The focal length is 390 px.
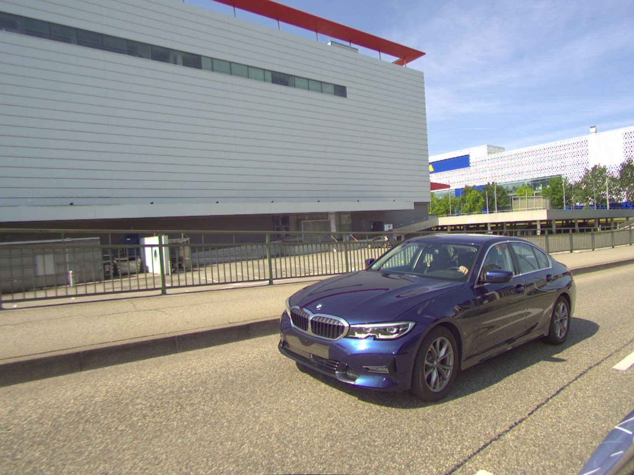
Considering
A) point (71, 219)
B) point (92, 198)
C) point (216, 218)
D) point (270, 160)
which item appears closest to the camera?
point (71, 219)

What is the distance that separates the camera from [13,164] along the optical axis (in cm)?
3318

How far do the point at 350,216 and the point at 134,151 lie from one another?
2935 centimetres

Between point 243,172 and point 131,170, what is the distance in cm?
1228

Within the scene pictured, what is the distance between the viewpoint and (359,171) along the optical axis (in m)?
57.0

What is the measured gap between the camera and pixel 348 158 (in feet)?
183

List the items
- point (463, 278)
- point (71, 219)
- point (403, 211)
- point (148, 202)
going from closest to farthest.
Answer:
point (463, 278) < point (71, 219) < point (148, 202) < point (403, 211)

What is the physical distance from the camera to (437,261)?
5939mm

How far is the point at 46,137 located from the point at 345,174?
34.9 metres

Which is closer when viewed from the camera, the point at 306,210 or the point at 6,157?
the point at 6,157

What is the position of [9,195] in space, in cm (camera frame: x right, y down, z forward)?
(-2607, -341, 3297)

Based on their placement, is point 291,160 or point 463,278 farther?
point 291,160

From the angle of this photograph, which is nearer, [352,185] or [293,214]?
[293,214]

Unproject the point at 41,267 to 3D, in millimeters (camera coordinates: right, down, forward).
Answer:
(-17594, 1845, 24886)

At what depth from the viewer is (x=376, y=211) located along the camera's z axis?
59777mm

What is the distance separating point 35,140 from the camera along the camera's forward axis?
34125 millimetres

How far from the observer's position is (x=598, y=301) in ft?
27.3

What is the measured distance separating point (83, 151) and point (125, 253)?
1011 centimetres

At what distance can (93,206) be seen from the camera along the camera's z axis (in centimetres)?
3237

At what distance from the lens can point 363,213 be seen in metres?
58.3

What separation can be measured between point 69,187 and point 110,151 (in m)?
4.88

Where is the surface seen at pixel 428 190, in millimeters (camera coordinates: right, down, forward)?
(18734, -7655, 66154)

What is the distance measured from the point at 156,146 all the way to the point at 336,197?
946 inches
